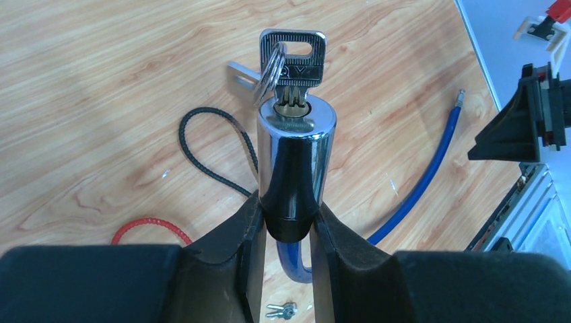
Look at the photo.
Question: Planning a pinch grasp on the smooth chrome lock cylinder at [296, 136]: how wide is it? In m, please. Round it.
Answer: 0.02 m.

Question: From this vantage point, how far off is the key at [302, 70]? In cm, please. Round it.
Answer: 8 cm.

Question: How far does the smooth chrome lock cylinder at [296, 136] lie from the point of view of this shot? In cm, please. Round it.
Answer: 8 cm.

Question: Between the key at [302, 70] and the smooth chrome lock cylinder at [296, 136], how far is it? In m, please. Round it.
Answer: 0.02 m.

